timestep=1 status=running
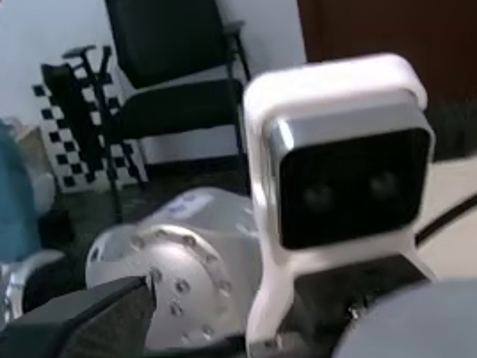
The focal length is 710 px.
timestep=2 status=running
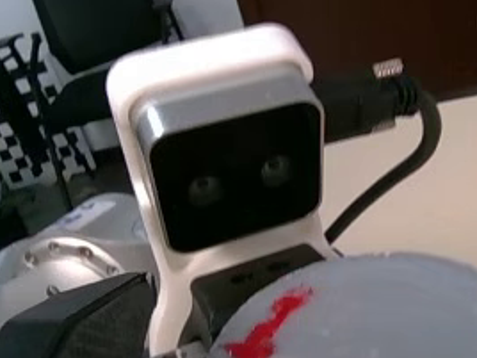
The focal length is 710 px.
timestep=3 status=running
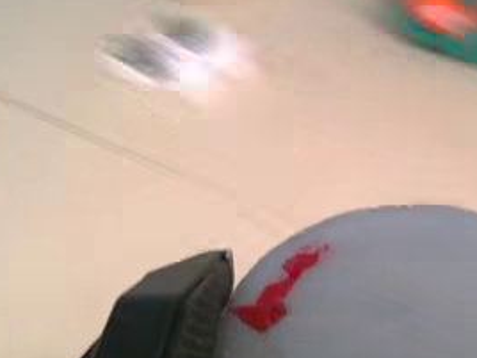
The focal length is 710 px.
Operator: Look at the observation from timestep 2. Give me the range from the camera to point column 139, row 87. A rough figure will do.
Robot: 166 mm
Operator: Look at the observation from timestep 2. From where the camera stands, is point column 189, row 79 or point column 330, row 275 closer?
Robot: point column 330, row 275
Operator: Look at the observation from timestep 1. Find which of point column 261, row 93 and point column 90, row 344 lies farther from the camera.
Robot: point column 261, row 93
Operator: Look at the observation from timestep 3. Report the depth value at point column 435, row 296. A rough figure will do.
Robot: 82 mm
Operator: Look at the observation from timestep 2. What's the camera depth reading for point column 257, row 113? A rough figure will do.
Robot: 160 mm
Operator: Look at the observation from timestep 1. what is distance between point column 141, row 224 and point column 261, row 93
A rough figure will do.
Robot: 131 mm
